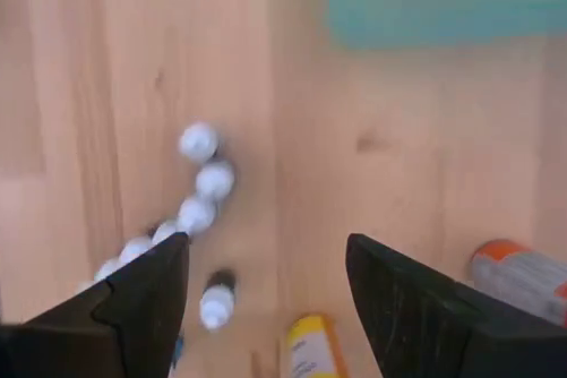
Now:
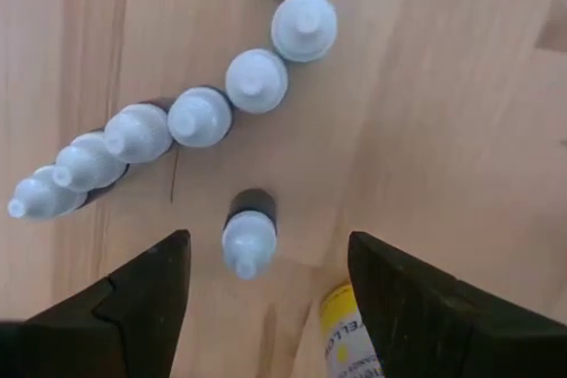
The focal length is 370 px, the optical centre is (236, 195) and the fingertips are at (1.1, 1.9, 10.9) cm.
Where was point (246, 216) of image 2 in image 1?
[213, 289]
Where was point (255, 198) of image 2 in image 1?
[220, 276]
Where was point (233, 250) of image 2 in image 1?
[206, 314]
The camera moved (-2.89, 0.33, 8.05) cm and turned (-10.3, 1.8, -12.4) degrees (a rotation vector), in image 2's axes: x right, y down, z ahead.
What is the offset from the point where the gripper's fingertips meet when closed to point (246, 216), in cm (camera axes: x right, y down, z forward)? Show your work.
Match in image 1: (213, 289)
Lens distortion: small
Without the rotation = (213, 289) rotated by (10.3, -1.8, 12.4) degrees = (190, 213)
Disparity in x = 190 − 246 = -56 px
Pixels from centre = 190 − 236 = -46 px
Depth = (focal length × move right − pixels from centre × move ahead) / disparity = (370 × (-2.89) − (-46) × 8.05) / (-56) = (-1069.3 − (-370.3)) / (-56) = -699 / (-56) = 12.5 cm
Right of the camera = (x − centre x) × depth / focal length = (246 − 236) × 12.5 / 370 = 0.3 cm
Down from the camera = (y − centre y) × depth / focal length = (216 − 195) × 12.5 / 370 = 0.7 cm
Offset = (right, down, depth) − fingertips = (0.3, 0.7, 12.5) − (1.1, 1.9, 10.9) = (-0.8, -1.2, 1.6) cm
If I closed now, would that point be between the fingertips? no
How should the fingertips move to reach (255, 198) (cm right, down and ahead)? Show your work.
Match in image 1: (220, 276)
Lens distortion: small
Without the rotation = (220, 276) rotated by (10.3, -1.8, 12.4) degrees = (199, 202)
Disparity in x = 199 − 255 = -56 px
Pixels from centre = 199 − 236 = -37 px
Depth = (focal length × move right − pixels from centre × move ahead) / disparity = (370 × (-2.89) − (-37) × 8.05) / (-56) = (-1069.3 − (-297.85)) / (-56) = -771.45 / (-56) = 13.8 cm
Right of the camera = (x − centre x) × depth / focal length = (255 − 236) × 13.8 / 370 = 0.7 cm
Down from the camera = (y − centre y) × depth / focal length = (198 − 195) × 13.8 / 370 = 0.1 cm
Offset = (right, down, depth) − fingertips = (0.7, 0.1, 13.8) − (1.1, 1.9, 10.9) = (-0.4, -1.8, 2.9) cm
If I closed now, would that point be between the fingertips? no
